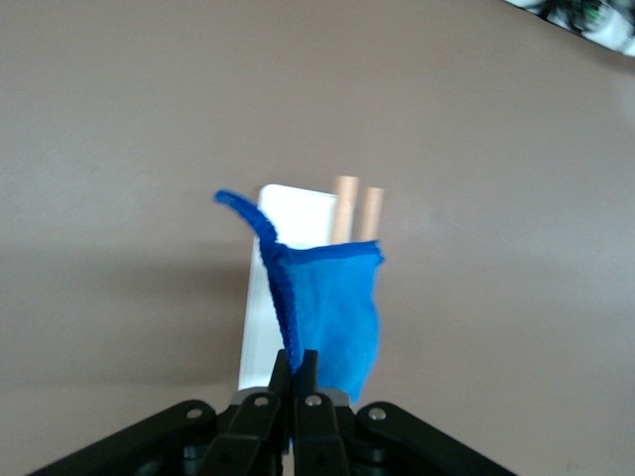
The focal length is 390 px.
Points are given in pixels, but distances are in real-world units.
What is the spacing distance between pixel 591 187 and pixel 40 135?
2.460 feet

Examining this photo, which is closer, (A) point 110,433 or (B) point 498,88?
(A) point 110,433

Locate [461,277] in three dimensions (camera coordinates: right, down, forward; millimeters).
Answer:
(192, 48, 523)

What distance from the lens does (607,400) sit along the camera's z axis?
25.65 inches

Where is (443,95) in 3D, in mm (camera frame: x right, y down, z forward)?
(162, -194, 505)

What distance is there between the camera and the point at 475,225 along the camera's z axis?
531mm

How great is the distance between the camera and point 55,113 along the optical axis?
1.120 ft

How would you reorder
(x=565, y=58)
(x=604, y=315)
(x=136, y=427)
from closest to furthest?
(x=136, y=427) → (x=565, y=58) → (x=604, y=315)

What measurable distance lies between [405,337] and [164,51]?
0.421 metres

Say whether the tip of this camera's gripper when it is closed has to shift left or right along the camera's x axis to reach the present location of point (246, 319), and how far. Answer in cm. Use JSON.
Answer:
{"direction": "left", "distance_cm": 6.9}

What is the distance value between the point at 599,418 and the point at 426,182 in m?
0.524

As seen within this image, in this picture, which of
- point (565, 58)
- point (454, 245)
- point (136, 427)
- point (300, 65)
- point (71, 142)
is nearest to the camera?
point (136, 427)

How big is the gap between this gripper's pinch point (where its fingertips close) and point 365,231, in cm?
21.0

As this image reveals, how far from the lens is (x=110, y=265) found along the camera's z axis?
36.1 centimetres

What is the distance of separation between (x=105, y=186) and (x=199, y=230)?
0.094 meters

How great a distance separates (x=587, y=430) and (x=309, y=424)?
2.434ft

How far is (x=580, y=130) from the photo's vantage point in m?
0.611

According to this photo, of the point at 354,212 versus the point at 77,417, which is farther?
the point at 354,212

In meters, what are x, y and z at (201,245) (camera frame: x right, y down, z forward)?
(-0.121, 0.003, 0.393)

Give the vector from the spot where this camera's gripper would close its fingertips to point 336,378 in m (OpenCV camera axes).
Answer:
(0.019, 0.007, 0.032)

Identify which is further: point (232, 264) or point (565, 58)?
point (565, 58)

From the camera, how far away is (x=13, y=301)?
1.091 ft

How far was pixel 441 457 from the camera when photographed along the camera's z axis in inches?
3.61

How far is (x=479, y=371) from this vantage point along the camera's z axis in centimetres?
53.9

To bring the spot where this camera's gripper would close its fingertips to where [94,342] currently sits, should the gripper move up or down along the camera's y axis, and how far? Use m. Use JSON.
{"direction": "down", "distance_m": 0.032}

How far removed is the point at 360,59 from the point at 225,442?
0.458 meters

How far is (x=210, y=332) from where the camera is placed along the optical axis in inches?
15.64
